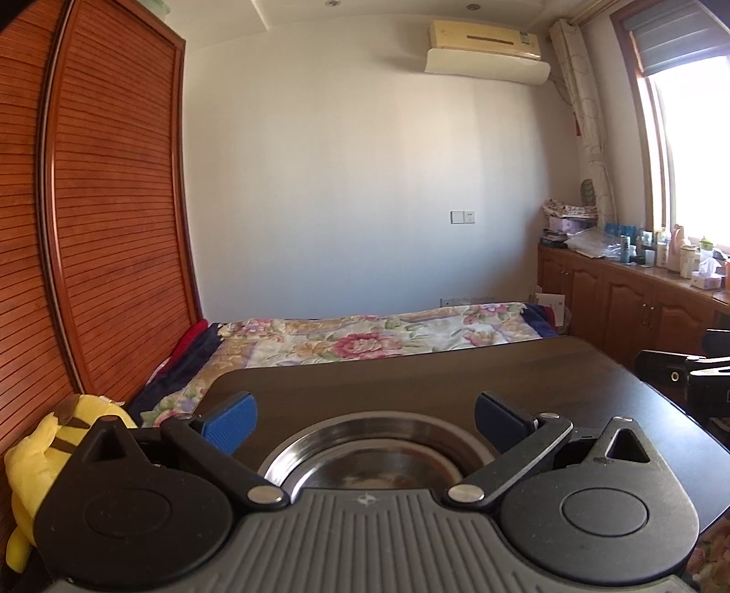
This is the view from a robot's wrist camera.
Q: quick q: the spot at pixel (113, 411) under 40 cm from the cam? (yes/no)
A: no
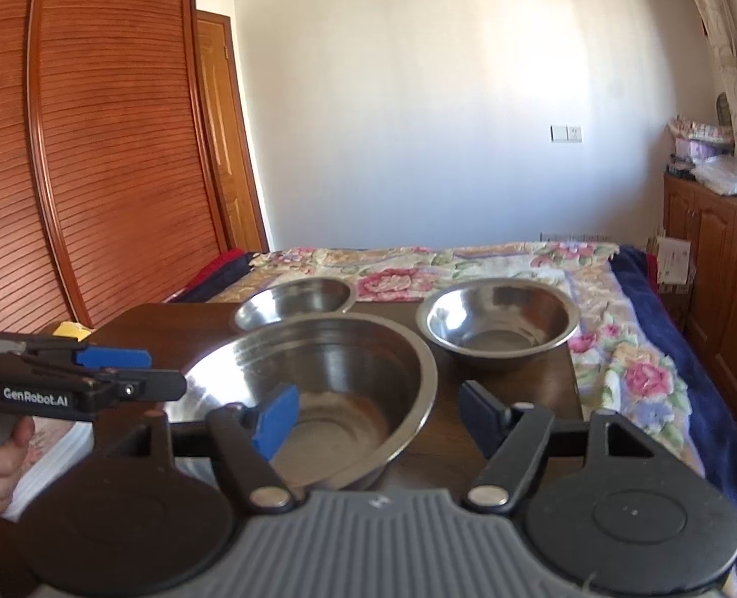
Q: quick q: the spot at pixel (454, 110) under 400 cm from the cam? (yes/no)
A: yes
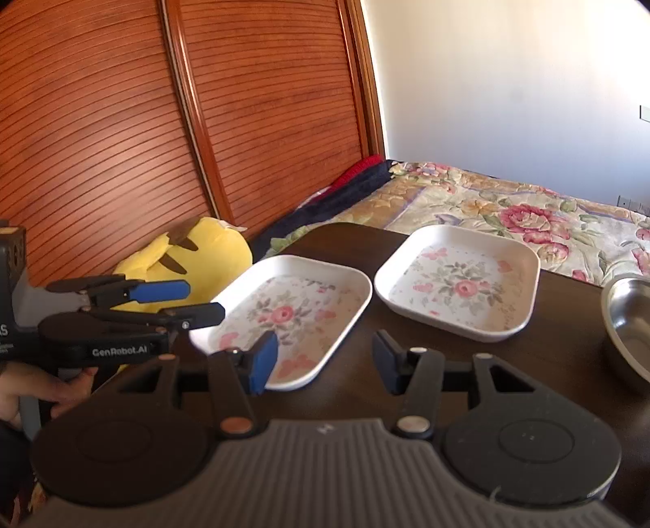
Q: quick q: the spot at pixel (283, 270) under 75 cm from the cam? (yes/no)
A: yes
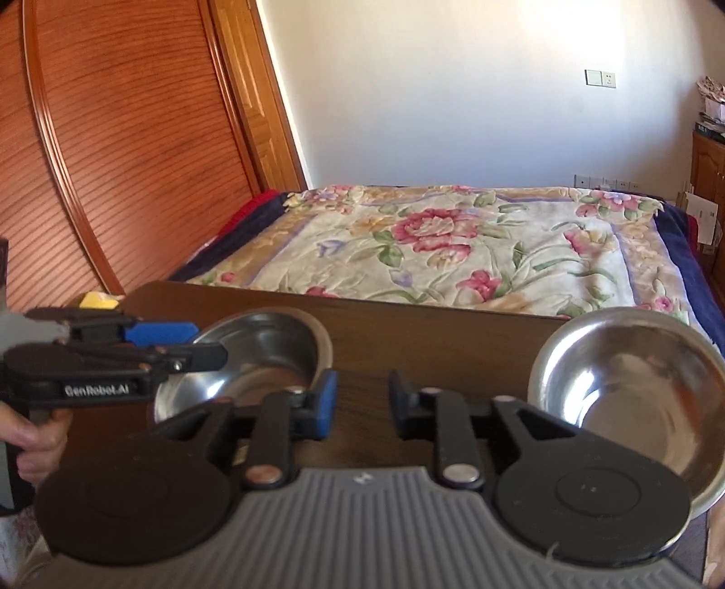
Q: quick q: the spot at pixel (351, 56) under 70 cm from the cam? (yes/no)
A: no
